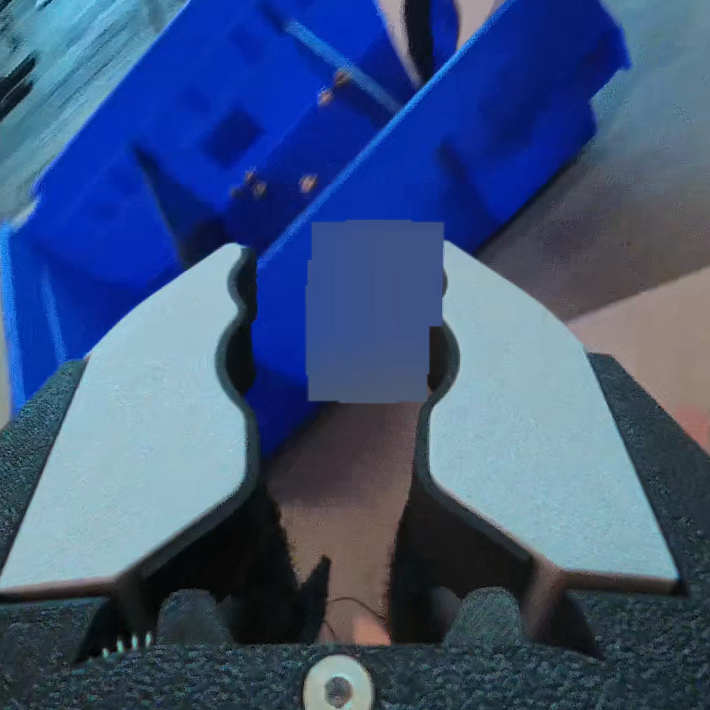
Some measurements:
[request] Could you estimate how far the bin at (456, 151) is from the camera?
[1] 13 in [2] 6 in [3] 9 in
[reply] [3] 9 in
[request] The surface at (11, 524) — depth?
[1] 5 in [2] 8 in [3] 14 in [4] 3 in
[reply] [4] 3 in
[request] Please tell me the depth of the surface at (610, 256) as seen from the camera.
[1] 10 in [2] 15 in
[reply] [1] 10 in
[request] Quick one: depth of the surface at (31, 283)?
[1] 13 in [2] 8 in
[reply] [1] 13 in
